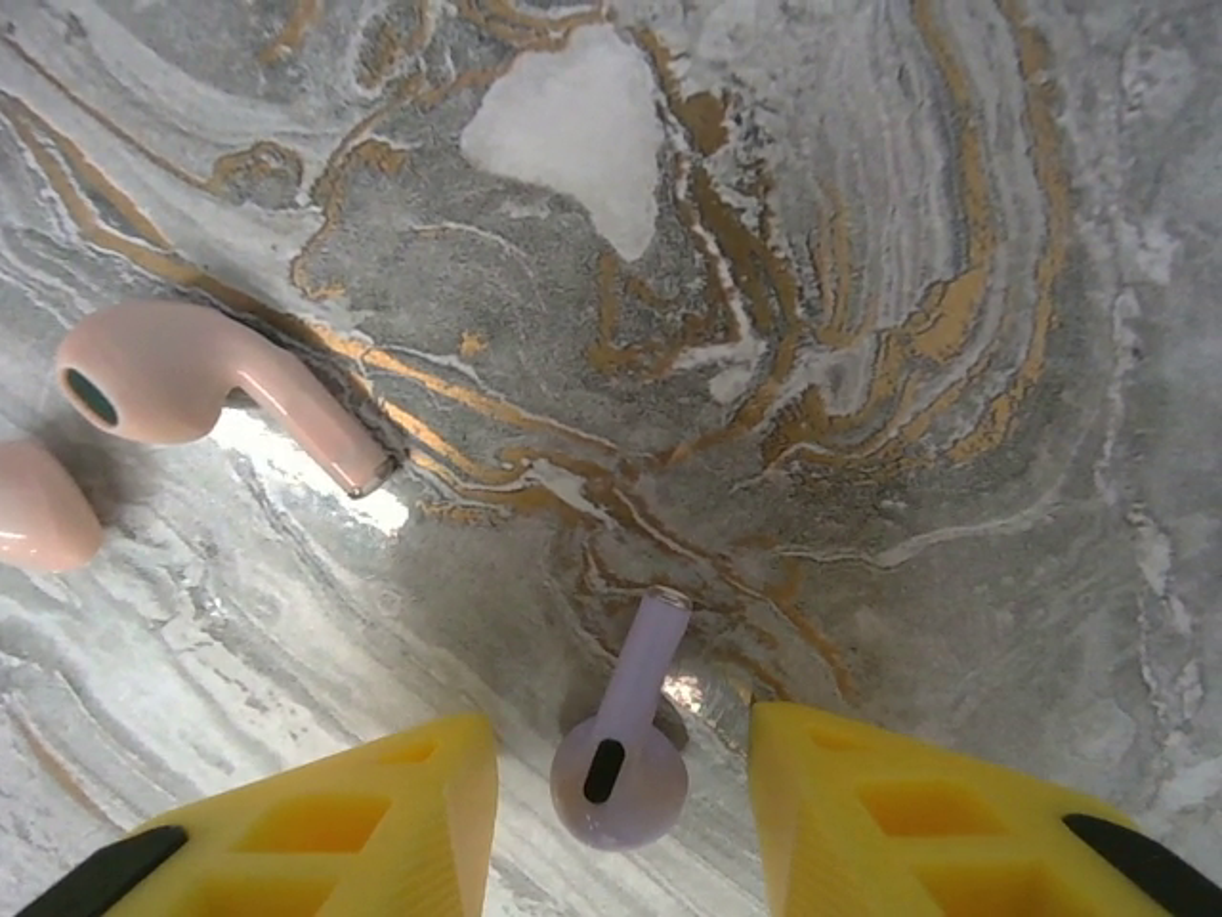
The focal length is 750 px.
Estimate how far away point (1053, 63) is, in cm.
6.8
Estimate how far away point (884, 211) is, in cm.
7.4
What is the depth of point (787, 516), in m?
0.084
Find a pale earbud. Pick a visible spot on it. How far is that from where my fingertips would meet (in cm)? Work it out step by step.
Where the fingertips would meet: pixel (622, 741), depth ≈ 9.3 cm
Pale earbud: pixel (48, 524), depth ≈ 8.3 cm
Ahead = object depth - fingertip depth = 8.3 - 9.3 = -1.0 cm
Right of the fingertips ≈ -6.5 cm
Down from the fingertips ≈ -2.8 cm
Total distance = √(ahead² + right² + down²) = √((-1.0)² + (-6.5)² + (-2.8)²) = 7.1 cm
